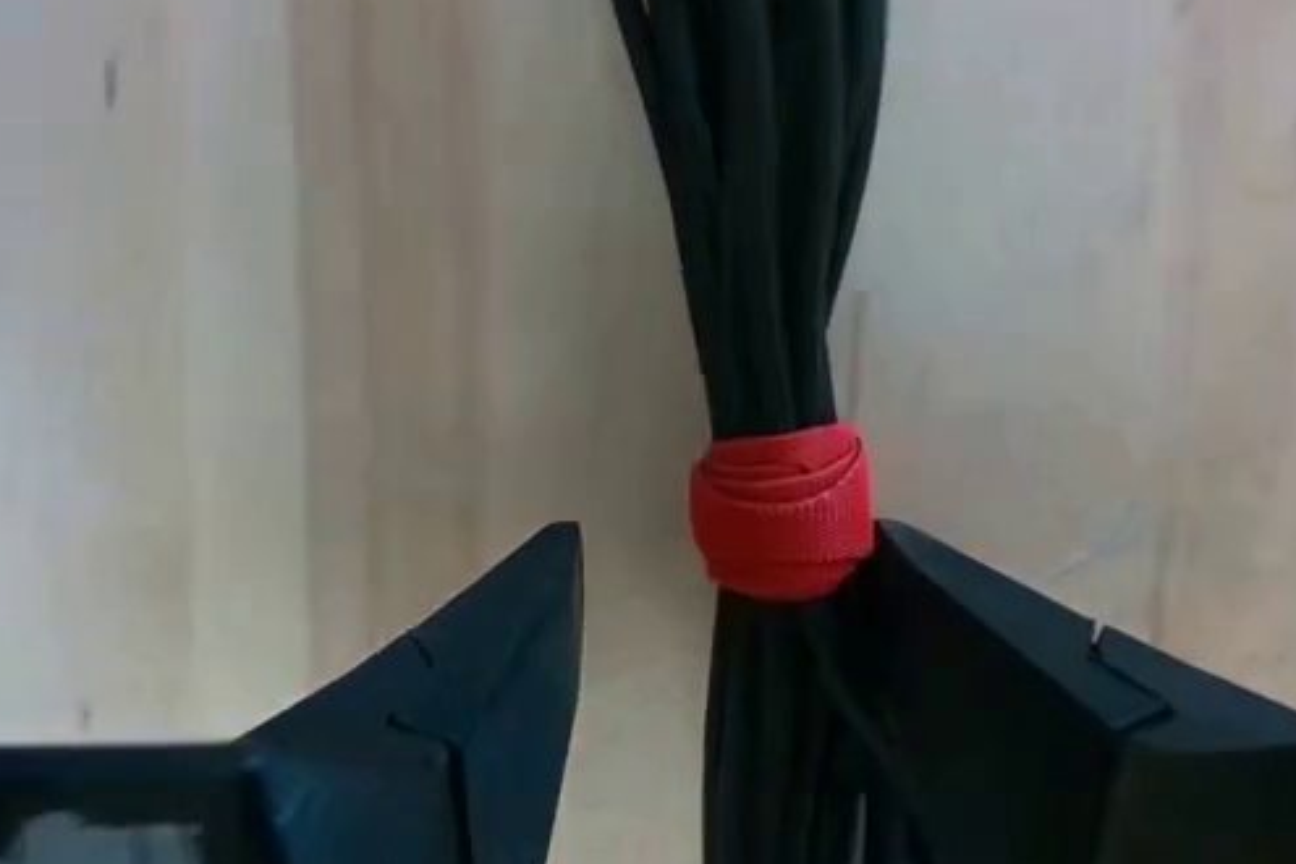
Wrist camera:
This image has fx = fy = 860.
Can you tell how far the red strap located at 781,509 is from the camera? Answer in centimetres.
The red strap located at 781,509 sits about 10.0cm away.
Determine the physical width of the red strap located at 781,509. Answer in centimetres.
The red strap located at 781,509: about 2.2cm.
